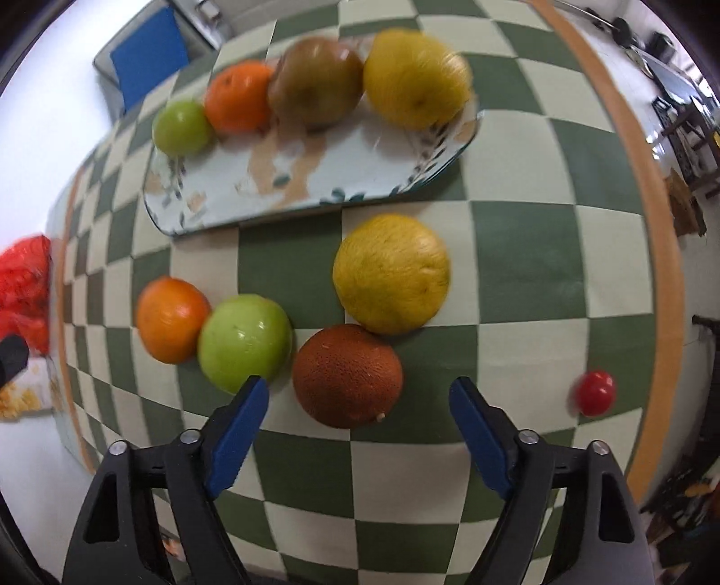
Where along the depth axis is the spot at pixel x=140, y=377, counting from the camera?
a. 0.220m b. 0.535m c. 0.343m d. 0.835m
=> a
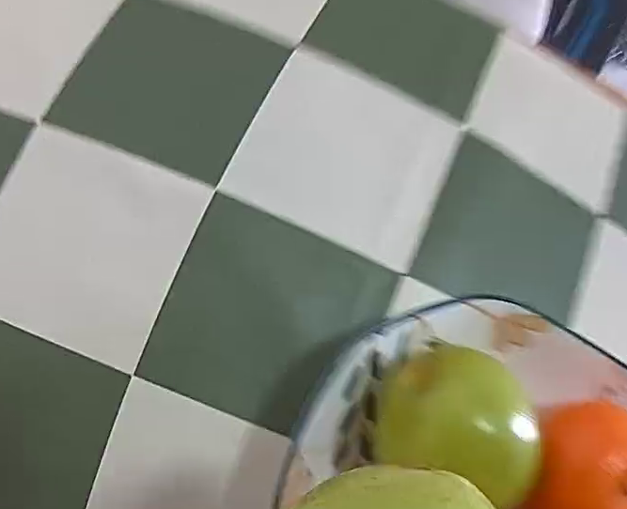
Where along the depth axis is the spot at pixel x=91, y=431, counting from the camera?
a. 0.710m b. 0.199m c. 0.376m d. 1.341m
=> b
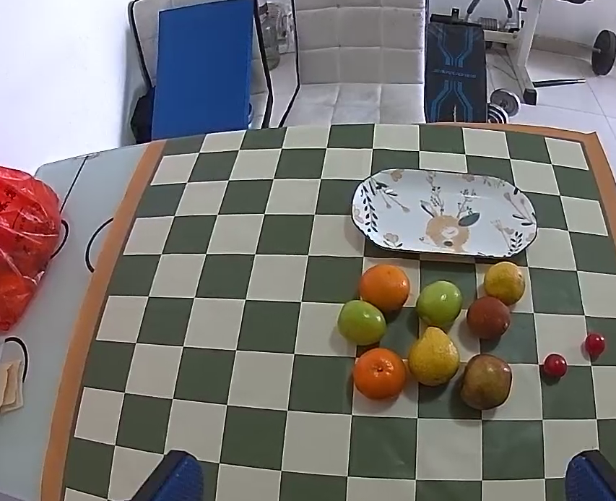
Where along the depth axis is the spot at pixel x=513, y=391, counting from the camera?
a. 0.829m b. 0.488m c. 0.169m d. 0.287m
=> b
